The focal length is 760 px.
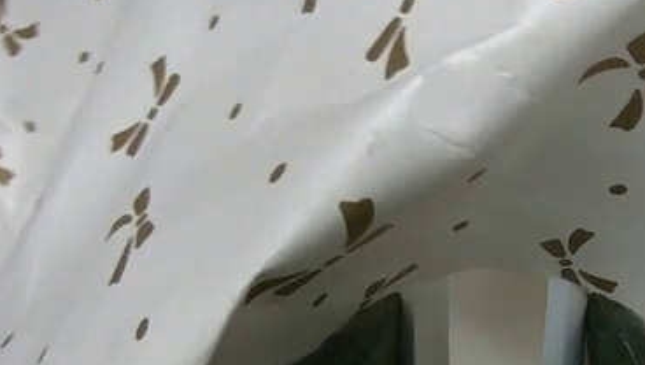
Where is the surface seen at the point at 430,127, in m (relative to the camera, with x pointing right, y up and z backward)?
(0.012, 0.006, -0.084)

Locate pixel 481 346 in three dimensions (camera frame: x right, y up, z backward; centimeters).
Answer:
(4.5, -4.7, -21.2)

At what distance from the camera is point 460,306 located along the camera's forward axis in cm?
21.4

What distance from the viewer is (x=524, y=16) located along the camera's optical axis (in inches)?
3.05

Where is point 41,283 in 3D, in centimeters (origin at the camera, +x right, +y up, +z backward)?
(-4.9, -1.9, -15.1)

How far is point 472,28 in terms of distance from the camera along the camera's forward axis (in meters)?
0.081

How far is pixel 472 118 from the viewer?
0.269 ft

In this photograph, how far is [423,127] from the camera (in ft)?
0.275

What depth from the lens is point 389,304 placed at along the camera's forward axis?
127 mm

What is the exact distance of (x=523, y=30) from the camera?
0.254ft

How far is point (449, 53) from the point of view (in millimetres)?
82

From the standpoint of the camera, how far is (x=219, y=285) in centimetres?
9.3
